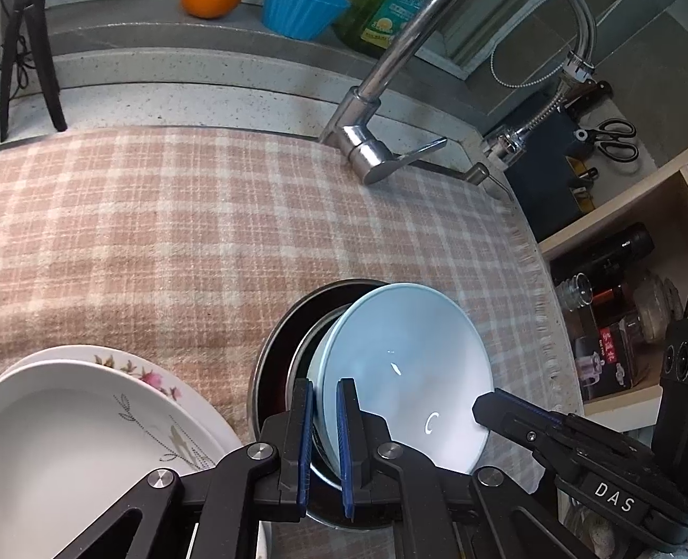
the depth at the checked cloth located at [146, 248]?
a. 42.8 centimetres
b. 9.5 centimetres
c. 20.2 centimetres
c

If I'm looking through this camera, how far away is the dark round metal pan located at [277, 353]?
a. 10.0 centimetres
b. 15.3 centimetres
b

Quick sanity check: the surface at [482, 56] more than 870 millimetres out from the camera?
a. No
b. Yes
a

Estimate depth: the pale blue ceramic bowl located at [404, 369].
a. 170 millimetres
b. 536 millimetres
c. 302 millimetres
a

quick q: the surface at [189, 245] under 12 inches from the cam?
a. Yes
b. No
a

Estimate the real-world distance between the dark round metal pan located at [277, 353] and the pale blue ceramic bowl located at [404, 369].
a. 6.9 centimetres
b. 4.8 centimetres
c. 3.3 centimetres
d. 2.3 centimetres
a

